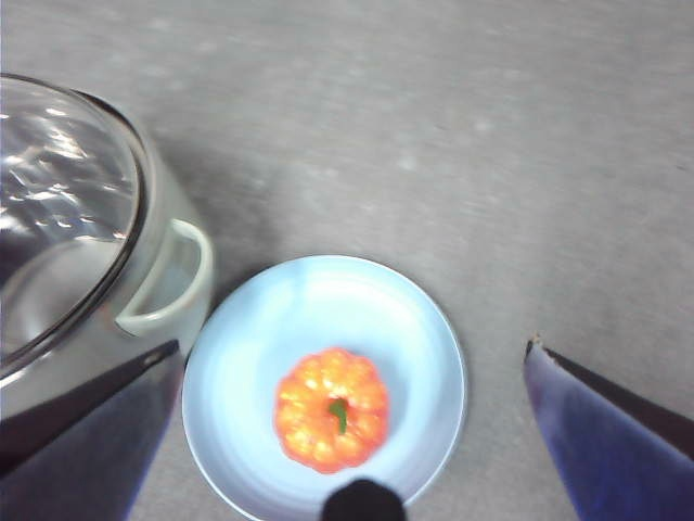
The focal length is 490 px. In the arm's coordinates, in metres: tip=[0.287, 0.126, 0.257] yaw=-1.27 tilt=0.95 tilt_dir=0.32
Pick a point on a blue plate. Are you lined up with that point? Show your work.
Blue plate: pixel (309, 304)
Spot straight below the gripper: (358, 488)
Offset right in the picture ≈ -0.041 m
Offset up in the picture ≈ 0.136 m
Picture right, in the arm's axes = (cos(yaw), sin(yaw)) = (cos(-1.27), sin(-1.27)) = (0.296, -0.955)
Picture up, in the arm's axes = (-sin(yaw), cos(yaw)) = (0.955, 0.296)
Move = offset right * picture right + offset up * picture up = -0.041 * (0.296, -0.955) + 0.136 * (0.955, 0.296) = (0.118, 0.079) m
Target = tip + move = (0.287, 0.126) + (0.118, 0.079) = (0.405, 0.205) m
Distance to move = sqrt(0.118^2 + 0.079^2) = 0.142 m
Lined up (within 0.02 m)? 0.142 >= 0.02, so no
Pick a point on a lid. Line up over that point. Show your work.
Lid: pixel (68, 208)
Spot straight below the gripper: (358, 488)
Offset right in the picture ≈ -0.238 m
Offset up in the picture ≈ 0.202 m
Picture right, in the arm's axes = (cos(yaw), sin(yaw)) = (cos(-1.27), sin(-1.27)) = (0.296, -0.955)
Picture up, in the arm's axes = (-sin(yaw), cos(yaw)) = (0.955, 0.296)
Move = offset right * picture right + offset up * picture up = -0.238 * (0.296, -0.955) + 0.202 * (0.955, 0.296) = (0.122, 0.287) m
Target = tip + move = (0.287, 0.126) + (0.122, 0.287) = (0.409, 0.413) m
Distance to move = sqrt(0.122^2 + 0.287^2) = 0.312 m
Lined up already (within 0.02 m)? 0.312 >= 0.02, so no
